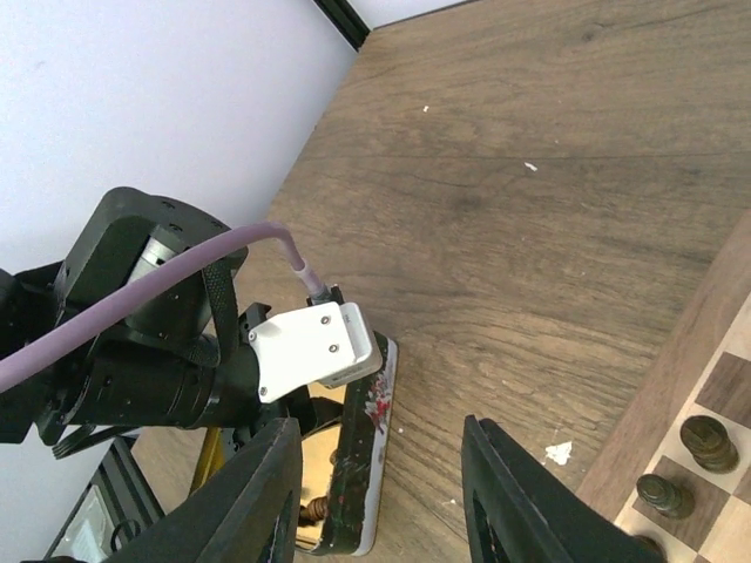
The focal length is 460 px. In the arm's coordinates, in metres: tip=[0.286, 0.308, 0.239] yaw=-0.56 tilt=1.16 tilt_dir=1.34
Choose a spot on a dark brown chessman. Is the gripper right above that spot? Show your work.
Dark brown chessman: at (705, 439)
Spot straight below the gripper: (634, 541)
Gap right in the picture ≈ 0.050 m
Gap up in the picture ≈ 0.027 m
Picture right, in the arm's axes = (cos(yaw), sin(yaw)) = (cos(-0.56), sin(-0.56)) = (0.847, -0.531)
Picture up, in the arm's axes = (-sin(yaw), cos(yaw)) = (0.531, 0.847)
Move = gap right × picture right + gap up × picture up = 0.050 × (0.847, -0.531) + 0.027 × (0.531, 0.847) = (0.057, -0.004) m
Goal = tip + move = (0.286, 0.308) + (0.057, -0.004) = (0.343, 0.304) m
Distance to move = √(0.057² + (-0.004)²) = 0.057 m
Lined up (within 0.02 m)? 0.057 ≥ 0.02, so no
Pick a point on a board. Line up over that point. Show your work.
Board: at (710, 387)
Spot straight below the gripper: (634, 541)
Gap right in the picture ≈ 0.060 m
Gap up in the picture ≈ 0.062 m
Picture right, in the arm's axes = (cos(yaw), sin(yaw)) = (cos(-0.56), sin(-0.56)) = (0.847, -0.531)
Picture up, in the arm's axes = (-sin(yaw), cos(yaw)) = (0.531, 0.847)
Move = gap right × picture right + gap up × picture up = 0.060 × (0.847, -0.531) + 0.062 × (0.531, 0.847) = (0.084, 0.021) m
Goal = tip + move = (0.286, 0.308) + (0.084, 0.021) = (0.370, 0.329) m
Distance to move = √(0.084² + 0.021²) = 0.087 m
Lined up before moving (within 0.02 m)? 0.087 ≥ 0.02, so no
